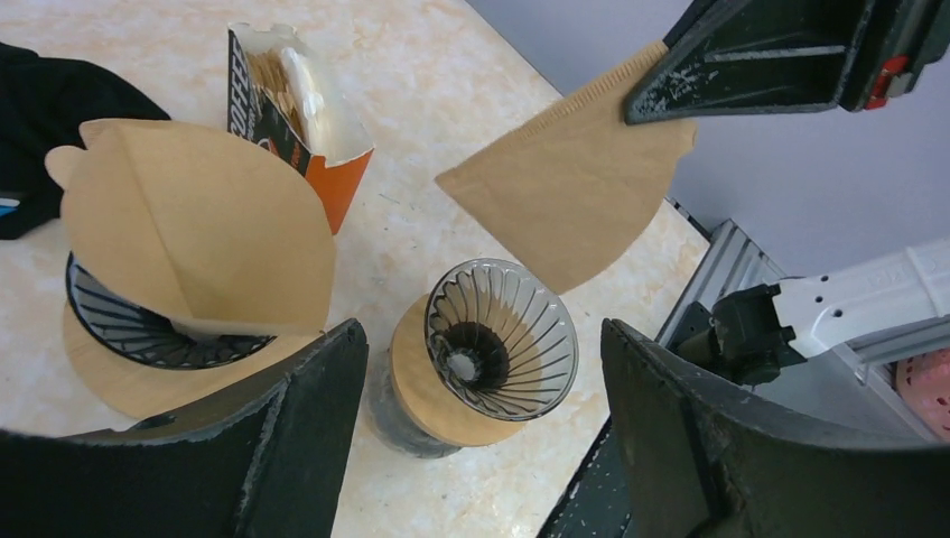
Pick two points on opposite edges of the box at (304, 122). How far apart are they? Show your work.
Actual span ≈ 14.6 cm
Edge pixels: (229, 48), (361, 177)
Apparent span = √((361 − 229)² + (177 − 48)²) = 185 px
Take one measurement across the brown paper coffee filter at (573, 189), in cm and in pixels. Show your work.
Actual span ≈ 10.5 cm
Edge pixels: (496, 238), (687, 120)
Apparent span = √((687 − 496)² + (238 − 120)²) = 225 px
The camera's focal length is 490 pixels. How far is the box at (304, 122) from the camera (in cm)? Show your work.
Distance from the camera = focal length × actual span ÷ apparent span = 490 × 14.6 ÷ 185 = 38.7 cm
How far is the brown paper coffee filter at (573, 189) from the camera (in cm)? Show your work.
Distance from the camera = focal length × actual span ÷ apparent span = 490 × 10.5 ÷ 225 = 22.9 cm
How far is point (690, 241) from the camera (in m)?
0.719
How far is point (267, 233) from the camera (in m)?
0.235
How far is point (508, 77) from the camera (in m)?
0.713
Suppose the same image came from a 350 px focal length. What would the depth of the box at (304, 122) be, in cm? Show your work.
Distance from the camera = focal length × actual span ÷ apparent span = 350 × 14.6 ÷ 185 = 27.6 cm
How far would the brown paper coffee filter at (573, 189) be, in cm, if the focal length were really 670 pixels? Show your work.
Distance from the camera = focal length × actual span ÷ apparent span = 670 × 10.5 ÷ 225 = 31.3 cm
